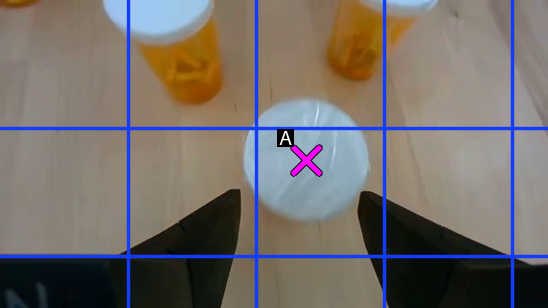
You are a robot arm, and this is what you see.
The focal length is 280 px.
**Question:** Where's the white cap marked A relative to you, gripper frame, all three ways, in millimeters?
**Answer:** right 1 / up 19 / back 1

